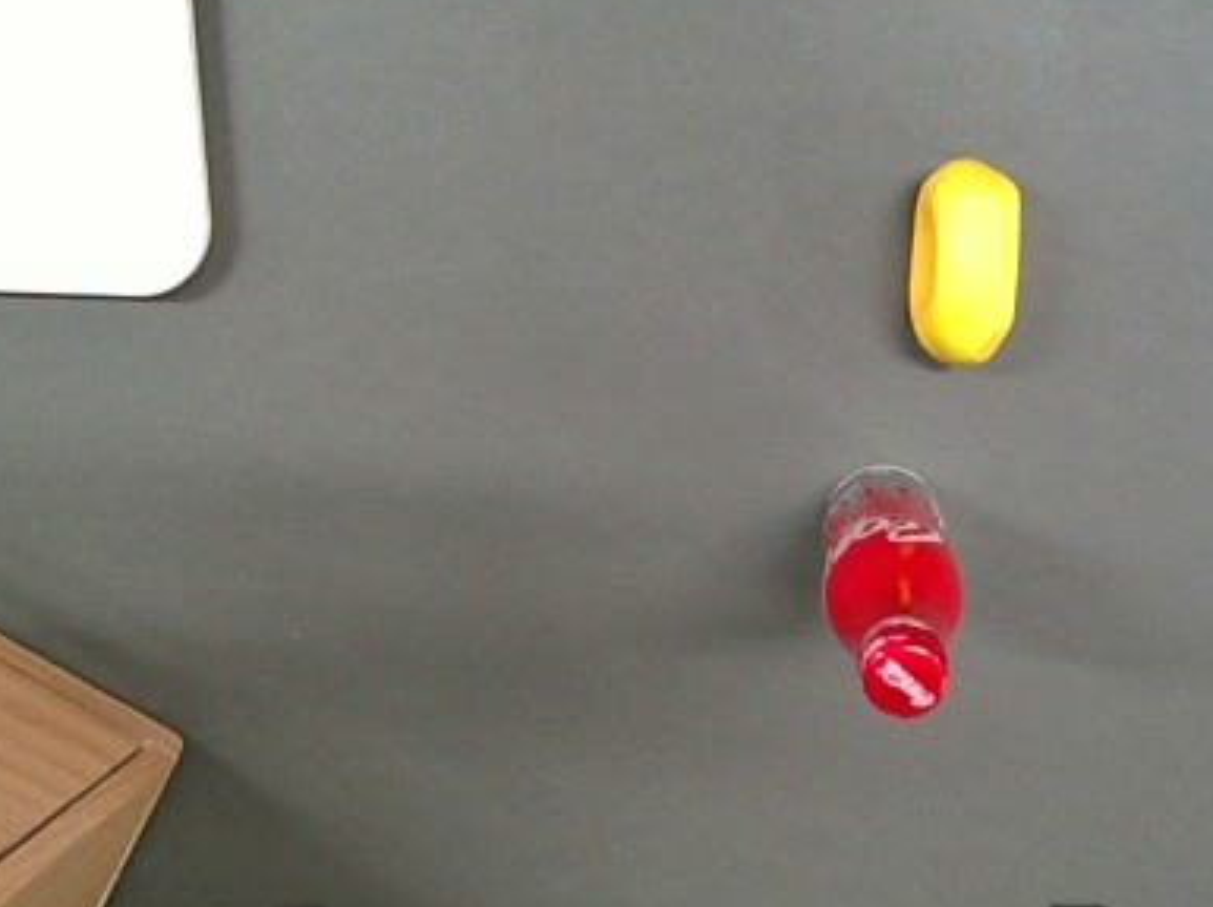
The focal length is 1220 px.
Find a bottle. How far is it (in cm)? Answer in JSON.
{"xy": [886, 577], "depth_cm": 42.5}
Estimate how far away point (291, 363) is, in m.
0.551
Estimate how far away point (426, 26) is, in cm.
51.1
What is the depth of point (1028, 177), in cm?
51.5
